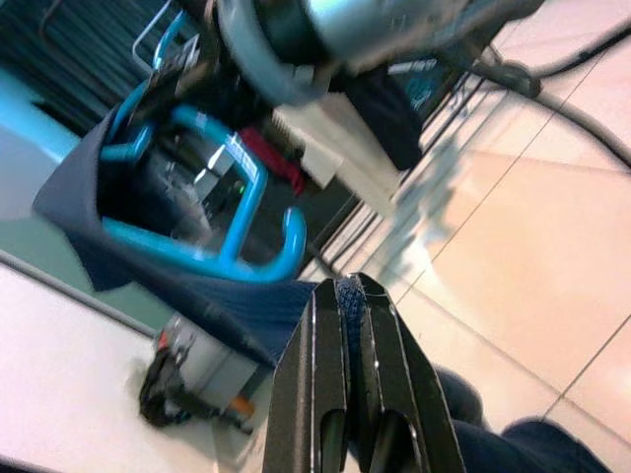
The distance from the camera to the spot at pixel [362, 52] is 7.3 inches.
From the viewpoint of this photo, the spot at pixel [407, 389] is 2.7 inches away.
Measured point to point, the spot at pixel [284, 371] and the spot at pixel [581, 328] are 40.2 inches apart.
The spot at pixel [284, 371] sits 2.9 inches from the camera.
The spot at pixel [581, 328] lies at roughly 34.9 inches from the camera.
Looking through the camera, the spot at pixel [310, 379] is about 2.7 inches away.
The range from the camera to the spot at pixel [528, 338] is 37.3 inches.
